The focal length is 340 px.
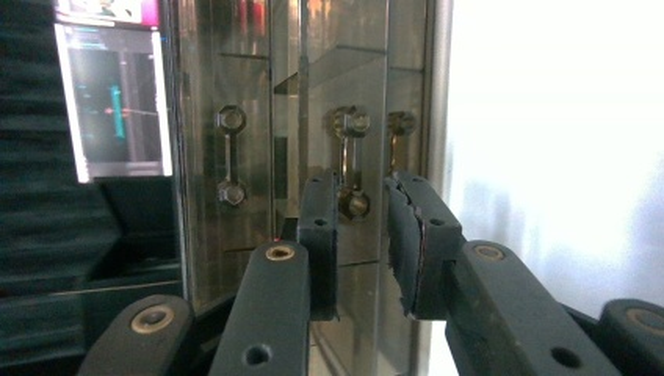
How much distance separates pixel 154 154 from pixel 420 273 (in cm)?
175.8

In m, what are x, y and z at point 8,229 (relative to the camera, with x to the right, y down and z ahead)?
(-1.472, 0.187, 1.537)

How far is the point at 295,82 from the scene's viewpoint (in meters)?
0.107

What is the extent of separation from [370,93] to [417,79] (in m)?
0.029

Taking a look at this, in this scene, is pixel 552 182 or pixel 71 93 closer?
pixel 552 182

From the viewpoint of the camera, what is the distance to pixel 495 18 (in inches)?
4.57

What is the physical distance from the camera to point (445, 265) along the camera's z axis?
0.239 ft

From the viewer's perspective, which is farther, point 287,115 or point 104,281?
point 104,281

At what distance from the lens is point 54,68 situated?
1483 mm

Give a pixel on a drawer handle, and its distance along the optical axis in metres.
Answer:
[351,160], 0.116 metres

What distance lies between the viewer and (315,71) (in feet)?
0.353

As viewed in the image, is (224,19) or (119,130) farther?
(119,130)

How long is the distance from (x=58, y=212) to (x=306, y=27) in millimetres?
1964

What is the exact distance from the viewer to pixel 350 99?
4.51 inches

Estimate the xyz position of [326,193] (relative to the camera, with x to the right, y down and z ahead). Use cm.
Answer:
(-0.1, 0.1, 9.0)

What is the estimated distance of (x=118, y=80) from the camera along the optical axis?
1492 mm

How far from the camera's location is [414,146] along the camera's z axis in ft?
0.463

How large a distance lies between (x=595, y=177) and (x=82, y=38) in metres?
1.858
